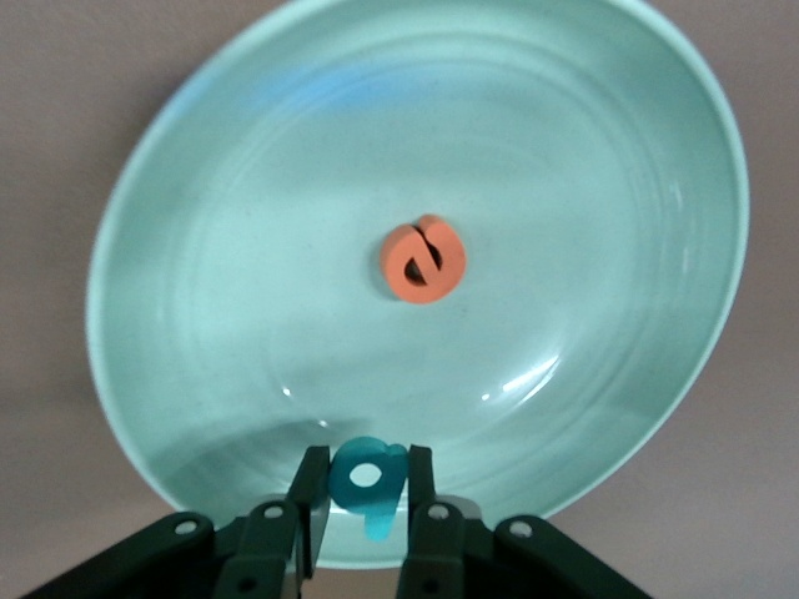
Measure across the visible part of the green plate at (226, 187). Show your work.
Real size ~ 18.8 cm
Edges: (91, 263), (742, 263)
Apparent size = 742 - 91 = 651 px
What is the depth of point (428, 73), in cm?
12.5
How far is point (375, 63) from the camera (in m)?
0.119
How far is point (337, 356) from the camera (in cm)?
16.0
